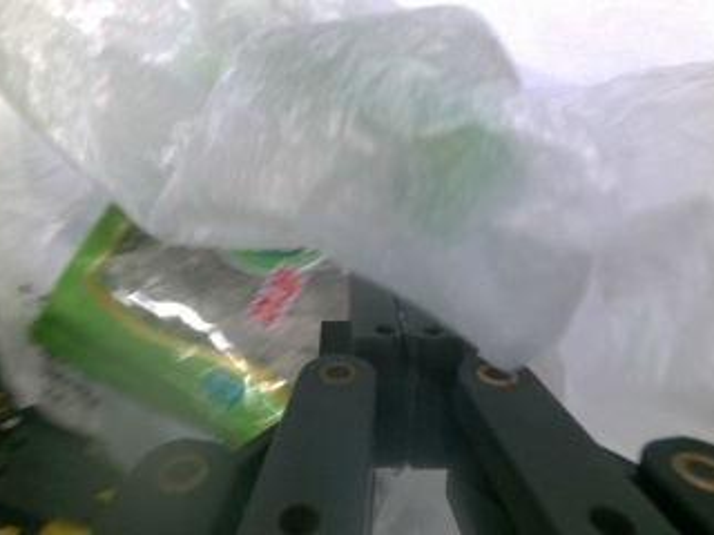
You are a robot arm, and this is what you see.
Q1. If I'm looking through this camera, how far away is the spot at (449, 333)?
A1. 84 millimeters

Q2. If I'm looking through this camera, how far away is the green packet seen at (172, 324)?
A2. 130 millimeters

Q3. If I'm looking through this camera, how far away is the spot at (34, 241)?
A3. 191 millimeters

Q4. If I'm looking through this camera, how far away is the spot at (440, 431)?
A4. 82 millimeters

